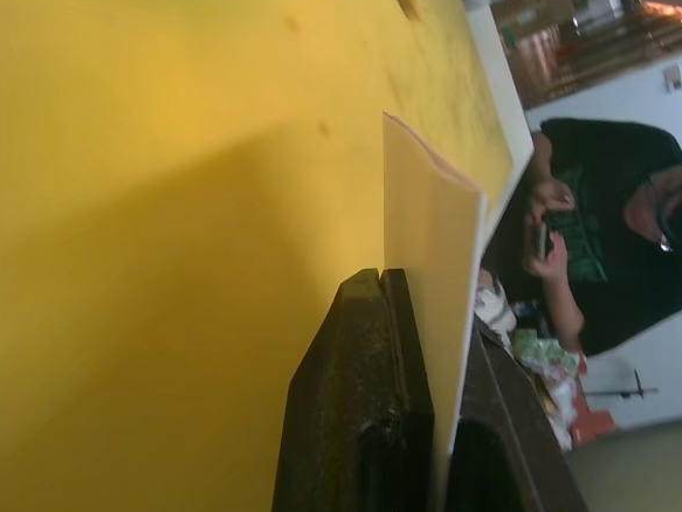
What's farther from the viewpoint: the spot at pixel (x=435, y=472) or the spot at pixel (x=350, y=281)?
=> spot at pixel (x=350, y=281)
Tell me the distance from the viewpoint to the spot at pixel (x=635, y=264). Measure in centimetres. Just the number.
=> 91.2
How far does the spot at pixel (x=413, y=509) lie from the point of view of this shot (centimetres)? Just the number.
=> 6.0
